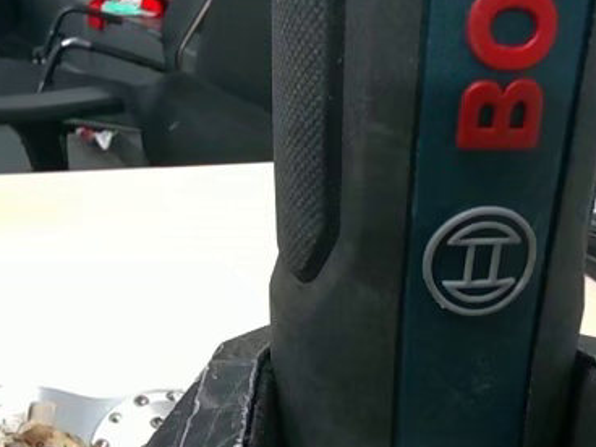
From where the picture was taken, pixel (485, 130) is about 59mm away.
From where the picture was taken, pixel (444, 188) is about 60mm away.
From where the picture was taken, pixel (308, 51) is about 62mm away.
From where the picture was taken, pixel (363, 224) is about 63mm away.
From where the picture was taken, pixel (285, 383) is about 74mm away.
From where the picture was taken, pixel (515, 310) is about 64mm away.
